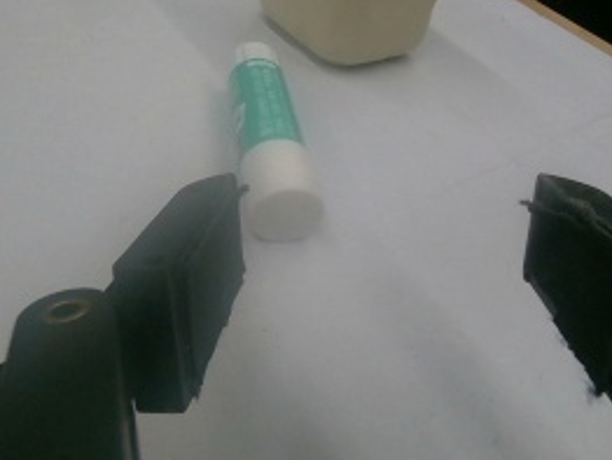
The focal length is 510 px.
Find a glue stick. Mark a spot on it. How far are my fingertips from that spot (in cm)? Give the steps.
Where the fingertips would meet: pixel (385, 225), depth ≈ 11.2 cm
Glue stick: pixel (281, 201), depth ≈ 16.3 cm
Ahead = object depth − fingertip depth = 16.3 − 11.2 = 5.1 cm
Right of the fingertips ≈ -2.9 cm
Down from the fingertips ≈ -0.4 cm
Distance = √(ahead² + right² + down²) = √(5.1² + (-2.9)² + (-0.4)²) = 5.9 cm
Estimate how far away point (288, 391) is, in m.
0.138
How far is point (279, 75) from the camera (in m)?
0.209
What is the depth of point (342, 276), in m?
0.172
